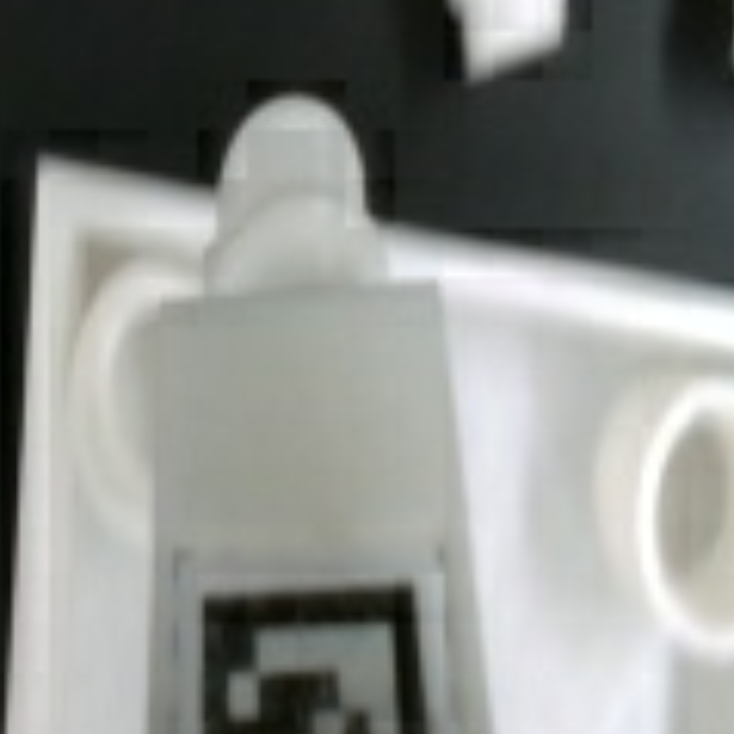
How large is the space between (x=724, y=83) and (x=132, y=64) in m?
0.134

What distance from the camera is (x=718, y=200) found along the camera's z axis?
23.2 centimetres

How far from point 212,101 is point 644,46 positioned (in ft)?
0.322

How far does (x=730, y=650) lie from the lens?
21.4 cm

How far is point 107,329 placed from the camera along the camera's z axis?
0.198 m

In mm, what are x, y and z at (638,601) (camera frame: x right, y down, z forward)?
(61, 30, 230)

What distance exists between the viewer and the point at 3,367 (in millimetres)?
217

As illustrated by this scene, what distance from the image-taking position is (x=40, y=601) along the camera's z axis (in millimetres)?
199

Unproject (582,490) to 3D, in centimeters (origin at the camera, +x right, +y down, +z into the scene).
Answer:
(4.9, 1.6, 23.0)

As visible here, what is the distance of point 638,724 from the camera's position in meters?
0.230

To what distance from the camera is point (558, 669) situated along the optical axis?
0.228m

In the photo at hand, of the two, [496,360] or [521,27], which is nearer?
[521,27]

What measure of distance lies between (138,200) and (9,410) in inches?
2.06

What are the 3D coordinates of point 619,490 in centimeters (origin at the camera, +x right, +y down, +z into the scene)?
(5.4, 1.5, 22.0)

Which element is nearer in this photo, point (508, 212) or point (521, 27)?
point (521, 27)

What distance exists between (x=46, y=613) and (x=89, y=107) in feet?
0.217

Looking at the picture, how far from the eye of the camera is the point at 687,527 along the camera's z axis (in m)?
0.228

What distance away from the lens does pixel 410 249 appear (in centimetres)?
20.9

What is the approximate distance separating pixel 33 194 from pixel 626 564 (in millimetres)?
140
